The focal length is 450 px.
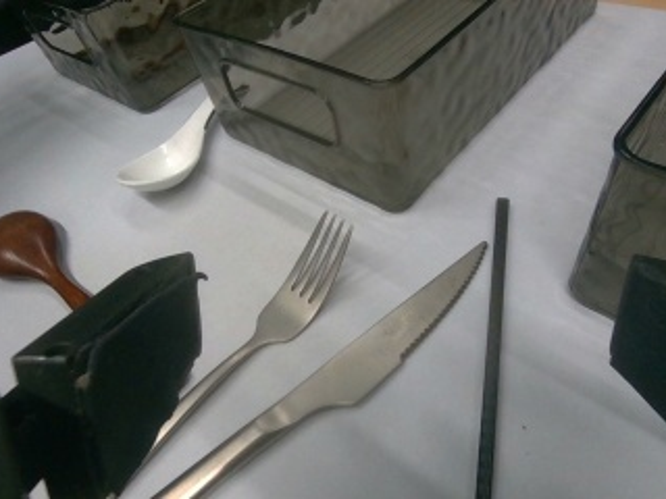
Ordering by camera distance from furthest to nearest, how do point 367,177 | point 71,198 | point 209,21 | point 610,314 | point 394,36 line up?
point 394,36 → point 71,198 → point 209,21 → point 367,177 → point 610,314

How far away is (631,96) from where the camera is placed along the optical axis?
0.260 metres

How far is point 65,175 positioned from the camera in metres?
0.310

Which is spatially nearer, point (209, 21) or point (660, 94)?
point (660, 94)

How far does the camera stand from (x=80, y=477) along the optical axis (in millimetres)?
60

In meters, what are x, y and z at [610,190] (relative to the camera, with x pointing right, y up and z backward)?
(0.089, 0.019, -0.138)

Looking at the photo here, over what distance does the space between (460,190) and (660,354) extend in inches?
6.74

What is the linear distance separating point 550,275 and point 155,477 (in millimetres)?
180

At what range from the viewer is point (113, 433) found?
2.48 inches

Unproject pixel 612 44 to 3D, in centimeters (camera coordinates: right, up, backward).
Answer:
(19.2, 14.1, -29.7)

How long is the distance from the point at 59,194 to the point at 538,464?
306 millimetres

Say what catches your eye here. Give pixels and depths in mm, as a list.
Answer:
- fork (298, 283): 211 mm
- knife (377, 364): 181 mm
- black chopstick (496, 344): 175 mm

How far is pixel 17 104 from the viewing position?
388 mm

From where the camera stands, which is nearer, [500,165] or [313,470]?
[313,470]

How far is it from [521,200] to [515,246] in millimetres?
31

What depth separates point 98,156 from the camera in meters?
0.318

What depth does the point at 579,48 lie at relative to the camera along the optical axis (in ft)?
0.983

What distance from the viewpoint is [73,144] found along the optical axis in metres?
0.334
